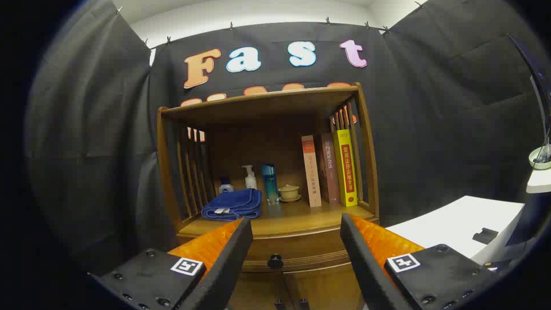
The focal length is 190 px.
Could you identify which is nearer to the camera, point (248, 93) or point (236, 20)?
point (248, 93)

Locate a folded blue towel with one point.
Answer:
(233, 205)

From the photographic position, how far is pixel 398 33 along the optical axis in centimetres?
105.5

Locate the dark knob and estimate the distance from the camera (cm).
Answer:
(274,261), 38.4 cm

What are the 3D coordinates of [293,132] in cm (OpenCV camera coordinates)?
(7.6, -11.3, 81.2)

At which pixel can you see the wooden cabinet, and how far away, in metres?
[271,206], 0.708 metres

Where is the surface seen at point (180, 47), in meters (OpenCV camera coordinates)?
(-0.899, -1.087, 1.271)

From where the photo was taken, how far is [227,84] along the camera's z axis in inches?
46.80

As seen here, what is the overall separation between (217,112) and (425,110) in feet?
4.37

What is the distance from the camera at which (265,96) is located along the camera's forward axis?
0.46 m

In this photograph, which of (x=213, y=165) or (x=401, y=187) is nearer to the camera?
(x=213, y=165)

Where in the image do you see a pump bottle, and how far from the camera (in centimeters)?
(249, 178), 77.6 centimeters

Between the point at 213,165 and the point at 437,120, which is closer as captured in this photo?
the point at 213,165

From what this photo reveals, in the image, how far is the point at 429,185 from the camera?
39.55 inches

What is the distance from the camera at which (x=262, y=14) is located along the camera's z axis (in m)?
1.36

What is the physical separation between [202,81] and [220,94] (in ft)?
0.67

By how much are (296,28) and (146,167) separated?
169.6cm

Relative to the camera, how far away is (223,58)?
4.013 ft

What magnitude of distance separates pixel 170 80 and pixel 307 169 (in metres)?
1.32

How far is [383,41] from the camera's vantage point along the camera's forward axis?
1.19 metres

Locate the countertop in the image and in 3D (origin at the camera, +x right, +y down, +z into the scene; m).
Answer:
(288, 220), at (0.035, 0.224, 0.527)

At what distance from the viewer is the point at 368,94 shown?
114.4 cm
